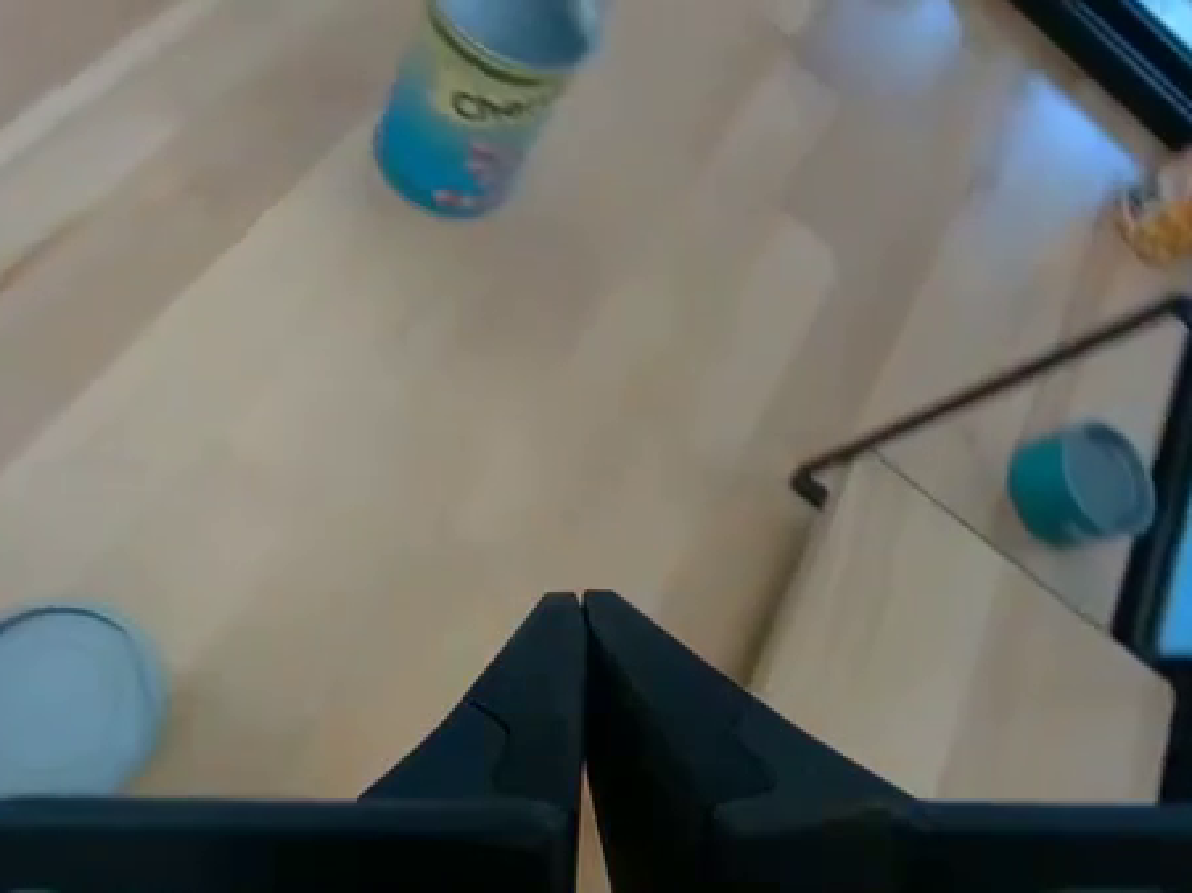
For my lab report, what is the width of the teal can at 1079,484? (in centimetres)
7.6cm

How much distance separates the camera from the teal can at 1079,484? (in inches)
17.4in

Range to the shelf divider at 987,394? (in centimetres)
32.0cm

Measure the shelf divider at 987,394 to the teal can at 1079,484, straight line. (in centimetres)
17.6cm

